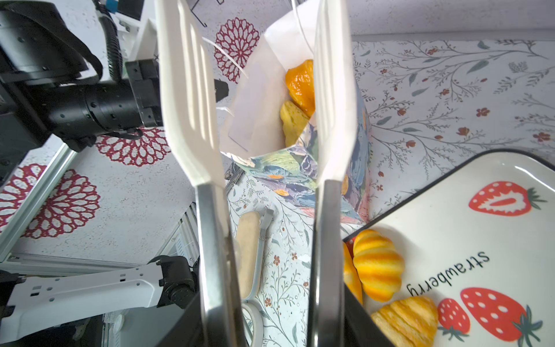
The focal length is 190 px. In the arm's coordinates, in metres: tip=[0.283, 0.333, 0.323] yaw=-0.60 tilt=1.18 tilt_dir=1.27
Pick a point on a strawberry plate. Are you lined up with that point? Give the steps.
Strawberry plate: pixel (471, 233)
Spot straight below the gripper: (385, 300)
Error right in the picture ≈ 0.128 m
Error up in the picture ≈ 0.071 m
Picture right, in the arm's axes = (cos(yaw), sin(yaw)) = (cos(-0.60), sin(-0.60)) = (0.825, -0.565)
Picture up, in the arm's axes = (-sin(yaw), cos(yaw)) = (0.565, 0.825)
Move = error right * picture right + error up * picture up = 0.128 * (0.825, -0.565) + 0.071 * (0.565, 0.825) = (0.146, -0.014) m
Goal = tip + move = (0.283, 0.333) + (0.146, -0.014) = (0.429, 0.319) m
Distance to move = sqrt(0.146^2 + (-0.014)^2) = 0.147 m
Lined up (within 0.02 m)? 0.147 >= 0.02, so no
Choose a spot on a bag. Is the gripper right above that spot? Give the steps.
Bag: pixel (251, 133)
Spot straight below the gripper: (385, 300)
Error right in the picture ≈ -0.090 m
Error up in the picture ≈ 0.200 m
Picture right, in the arm's axes = (cos(yaw), sin(yaw)) = (cos(-0.60), sin(-0.60)) = (0.825, -0.565)
Picture up, in the arm's axes = (-sin(yaw), cos(yaw)) = (0.565, 0.825)
Move = error right * picture right + error up * picture up = -0.090 * (0.825, -0.565) + 0.200 * (0.565, 0.825) = (0.039, 0.216) m
Goal = tip + move = (0.283, 0.333) + (0.039, 0.216) = (0.322, 0.549) m
Distance to move = sqrt(0.039^2 + 0.216^2) = 0.219 m
Lined up (within 0.02 m)? 0.219 >= 0.02, so no
